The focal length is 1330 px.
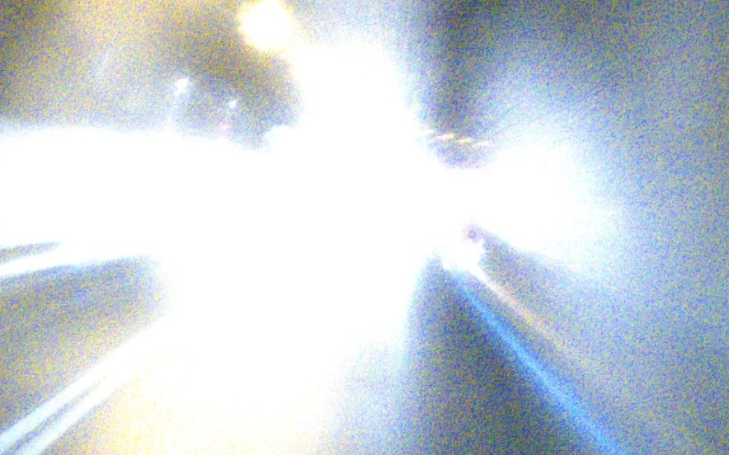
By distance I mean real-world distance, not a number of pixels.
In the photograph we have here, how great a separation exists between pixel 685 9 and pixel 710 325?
319 centimetres

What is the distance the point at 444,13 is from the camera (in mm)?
29462

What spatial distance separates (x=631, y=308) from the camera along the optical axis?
571 inches

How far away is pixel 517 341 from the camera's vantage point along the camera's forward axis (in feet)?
42.5

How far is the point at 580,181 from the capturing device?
20.3 metres

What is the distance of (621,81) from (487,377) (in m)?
6.90

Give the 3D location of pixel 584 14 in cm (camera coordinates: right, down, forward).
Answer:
(307, -284, 1853)

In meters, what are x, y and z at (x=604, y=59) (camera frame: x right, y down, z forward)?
(3.21, -2.13, 17.74)

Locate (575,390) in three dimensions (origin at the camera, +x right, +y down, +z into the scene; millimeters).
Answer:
(1583, 1161, 10049)

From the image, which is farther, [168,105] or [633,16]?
[168,105]

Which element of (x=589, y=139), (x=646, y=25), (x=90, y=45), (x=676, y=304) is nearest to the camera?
(x=676, y=304)

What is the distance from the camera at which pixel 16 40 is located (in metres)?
25.6

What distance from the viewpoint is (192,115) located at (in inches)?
1825

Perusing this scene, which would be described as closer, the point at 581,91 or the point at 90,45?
the point at 581,91

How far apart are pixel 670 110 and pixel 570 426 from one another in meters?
6.32

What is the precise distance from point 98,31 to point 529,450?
24.1 m

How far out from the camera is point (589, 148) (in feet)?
64.8

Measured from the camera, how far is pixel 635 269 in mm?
15329

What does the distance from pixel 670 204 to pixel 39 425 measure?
787cm

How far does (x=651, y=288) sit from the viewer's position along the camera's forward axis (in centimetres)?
1430

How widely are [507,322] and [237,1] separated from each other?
12166 mm

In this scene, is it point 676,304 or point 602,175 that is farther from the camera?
point 602,175

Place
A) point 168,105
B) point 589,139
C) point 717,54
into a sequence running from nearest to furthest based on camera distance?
point 717,54 → point 589,139 → point 168,105
